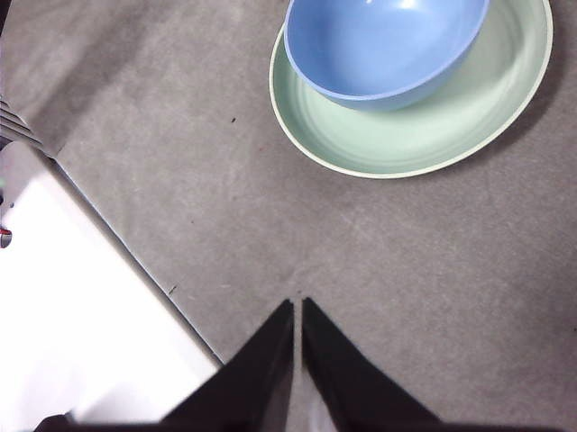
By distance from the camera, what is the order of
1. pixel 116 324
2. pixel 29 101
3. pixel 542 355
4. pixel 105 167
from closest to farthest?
pixel 542 355 < pixel 116 324 < pixel 105 167 < pixel 29 101

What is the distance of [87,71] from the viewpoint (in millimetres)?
455

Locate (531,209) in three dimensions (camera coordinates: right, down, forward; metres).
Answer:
(0.151, -0.004, 0.262)

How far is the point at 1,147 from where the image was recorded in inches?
18.76

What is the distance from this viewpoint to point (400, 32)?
0.319 meters

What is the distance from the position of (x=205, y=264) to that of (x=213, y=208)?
0.160 feet

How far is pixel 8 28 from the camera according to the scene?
1.762 ft

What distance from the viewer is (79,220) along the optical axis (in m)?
0.401

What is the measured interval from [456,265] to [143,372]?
258 mm

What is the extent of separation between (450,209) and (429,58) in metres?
0.114

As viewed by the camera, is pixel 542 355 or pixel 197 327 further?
pixel 197 327

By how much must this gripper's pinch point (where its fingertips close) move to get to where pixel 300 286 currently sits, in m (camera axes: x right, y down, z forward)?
(0.003, 0.025, 0.184)

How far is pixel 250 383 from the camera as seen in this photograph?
77mm

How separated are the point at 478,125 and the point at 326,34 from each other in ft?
0.444

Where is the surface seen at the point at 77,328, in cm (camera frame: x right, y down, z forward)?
(-19.7, 10.3, 36.9)

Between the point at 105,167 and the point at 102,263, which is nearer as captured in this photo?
the point at 102,263

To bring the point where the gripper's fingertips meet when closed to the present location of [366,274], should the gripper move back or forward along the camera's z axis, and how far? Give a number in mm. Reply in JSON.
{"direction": "forward", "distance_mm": 168}

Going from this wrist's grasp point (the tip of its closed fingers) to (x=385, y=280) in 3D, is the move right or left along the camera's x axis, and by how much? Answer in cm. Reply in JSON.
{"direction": "right", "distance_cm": 6.2}

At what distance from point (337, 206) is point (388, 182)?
42mm

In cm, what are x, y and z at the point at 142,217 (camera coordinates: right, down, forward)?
(-14.1, 0.2, 37.7)

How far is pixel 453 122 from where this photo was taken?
28.5 centimetres

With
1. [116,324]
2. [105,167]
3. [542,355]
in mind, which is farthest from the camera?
[105,167]

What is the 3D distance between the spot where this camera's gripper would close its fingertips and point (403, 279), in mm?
175

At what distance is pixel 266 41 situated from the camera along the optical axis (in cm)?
37.5

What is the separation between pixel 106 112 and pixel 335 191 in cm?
27.0

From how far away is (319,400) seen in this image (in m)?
0.090

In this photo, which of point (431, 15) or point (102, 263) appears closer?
point (431, 15)
